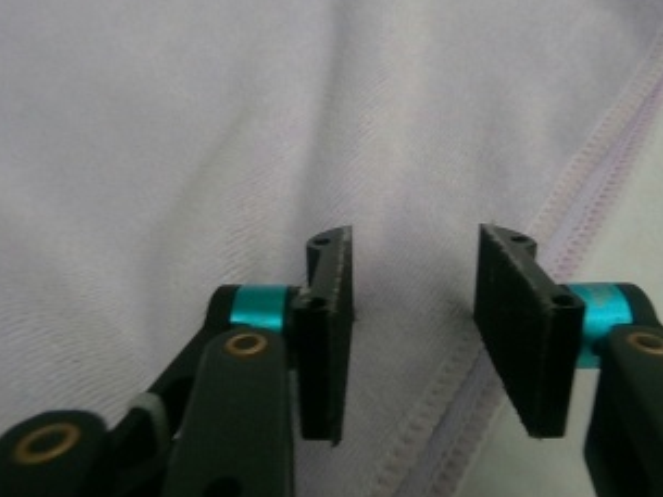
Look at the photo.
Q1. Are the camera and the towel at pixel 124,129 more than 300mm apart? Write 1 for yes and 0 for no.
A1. 0

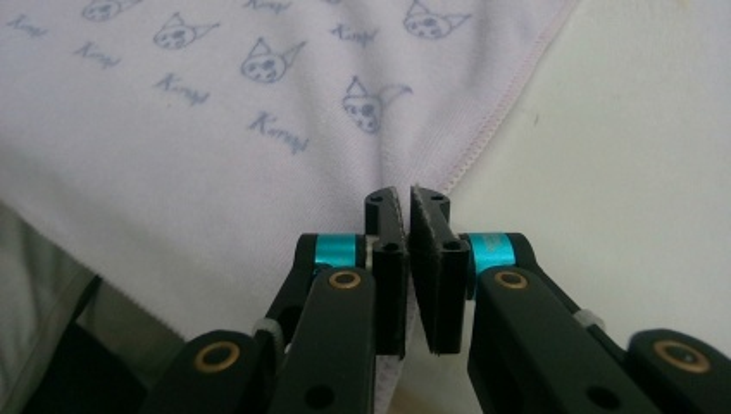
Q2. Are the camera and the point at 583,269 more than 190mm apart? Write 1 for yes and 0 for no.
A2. 0

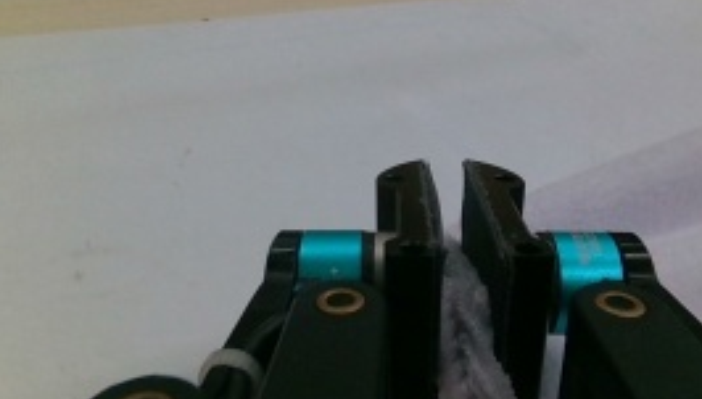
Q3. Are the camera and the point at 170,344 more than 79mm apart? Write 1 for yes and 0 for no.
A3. 1

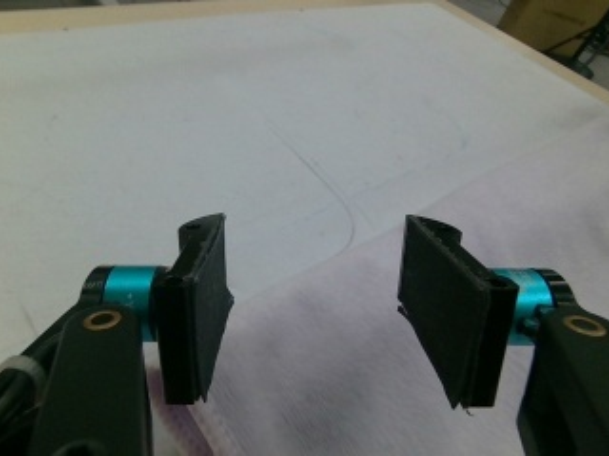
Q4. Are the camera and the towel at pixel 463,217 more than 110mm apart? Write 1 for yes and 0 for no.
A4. 1

